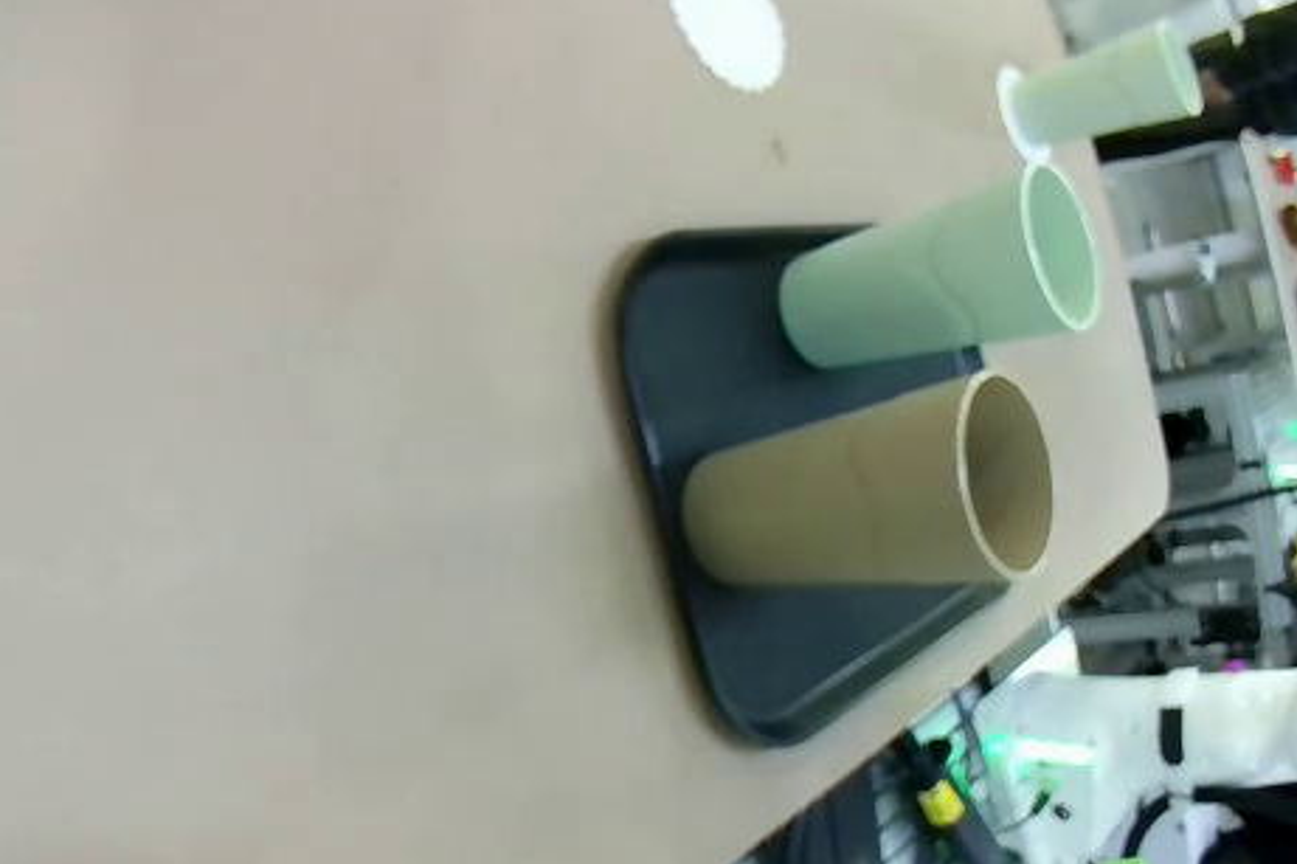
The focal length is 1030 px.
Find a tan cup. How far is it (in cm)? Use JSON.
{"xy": [924, 488], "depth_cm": 38.5}
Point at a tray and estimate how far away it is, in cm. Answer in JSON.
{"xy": [713, 370], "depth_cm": 51.5}
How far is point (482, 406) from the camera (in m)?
0.409
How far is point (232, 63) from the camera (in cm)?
32.8
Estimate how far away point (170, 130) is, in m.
0.308
